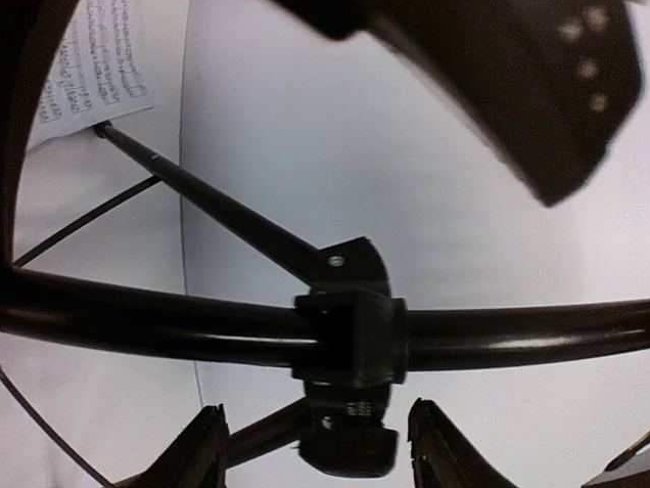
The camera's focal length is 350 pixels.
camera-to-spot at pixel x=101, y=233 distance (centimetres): 30.3
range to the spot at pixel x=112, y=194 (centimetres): 31.8
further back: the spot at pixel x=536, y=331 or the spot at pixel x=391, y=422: spot at pixel x=391, y=422
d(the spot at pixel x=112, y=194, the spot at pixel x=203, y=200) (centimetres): 23.5
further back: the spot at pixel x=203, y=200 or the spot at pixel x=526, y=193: spot at pixel x=526, y=193
